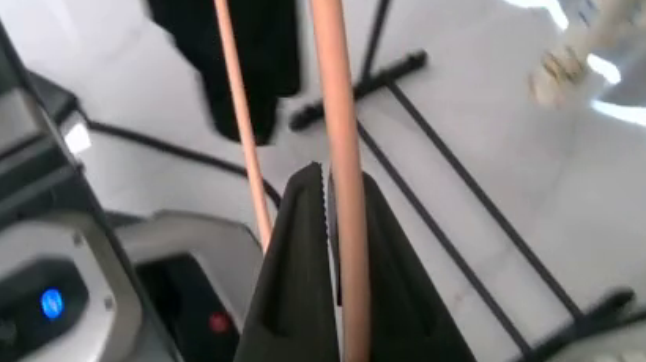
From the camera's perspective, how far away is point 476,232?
120.4 centimetres

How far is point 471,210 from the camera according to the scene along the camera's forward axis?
4.021 feet

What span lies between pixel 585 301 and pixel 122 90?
3.915 feet

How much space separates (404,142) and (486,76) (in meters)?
0.312

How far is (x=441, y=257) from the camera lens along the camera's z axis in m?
1.172

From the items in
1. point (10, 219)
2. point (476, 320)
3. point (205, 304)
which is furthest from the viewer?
point (476, 320)

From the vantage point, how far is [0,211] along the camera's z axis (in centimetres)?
41.8

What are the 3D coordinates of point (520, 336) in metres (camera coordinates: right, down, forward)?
(0.420, 0.330, 1.112)

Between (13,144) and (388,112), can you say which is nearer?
(13,144)

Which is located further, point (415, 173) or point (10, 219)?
point (415, 173)

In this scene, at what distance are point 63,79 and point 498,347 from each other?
120.7 cm

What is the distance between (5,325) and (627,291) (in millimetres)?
1191

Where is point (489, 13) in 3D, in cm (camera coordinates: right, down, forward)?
(46.6, -47.6, 148.0)

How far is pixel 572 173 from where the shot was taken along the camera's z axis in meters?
1.289

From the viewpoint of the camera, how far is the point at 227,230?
2.877ft

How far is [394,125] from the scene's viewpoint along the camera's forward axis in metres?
1.307

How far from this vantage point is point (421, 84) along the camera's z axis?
136.7 centimetres

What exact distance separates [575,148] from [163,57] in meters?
1.072

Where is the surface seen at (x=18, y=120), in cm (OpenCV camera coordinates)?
(-26.6, -5.4, 42.5)

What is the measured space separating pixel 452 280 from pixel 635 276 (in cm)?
41.8

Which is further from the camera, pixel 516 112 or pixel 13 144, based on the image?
pixel 516 112

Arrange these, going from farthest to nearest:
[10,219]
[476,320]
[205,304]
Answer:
[476,320] → [205,304] → [10,219]

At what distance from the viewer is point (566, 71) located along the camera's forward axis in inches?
20.34
